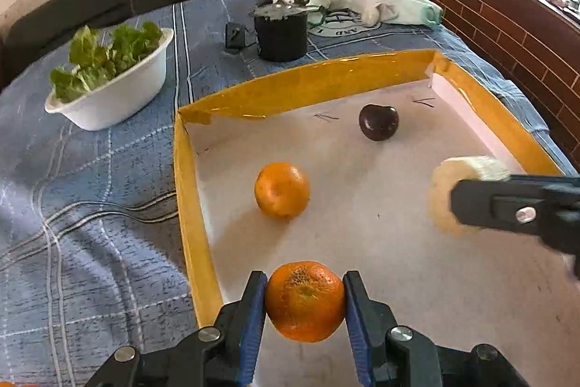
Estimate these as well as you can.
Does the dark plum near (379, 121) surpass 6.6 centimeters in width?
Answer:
No
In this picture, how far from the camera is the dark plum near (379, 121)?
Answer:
19.6 centimeters
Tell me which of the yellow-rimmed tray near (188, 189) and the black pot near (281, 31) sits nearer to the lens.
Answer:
The yellow-rimmed tray
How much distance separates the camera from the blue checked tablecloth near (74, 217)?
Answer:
16.0 centimeters
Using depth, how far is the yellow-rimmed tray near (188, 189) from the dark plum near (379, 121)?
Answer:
13.8 centimeters
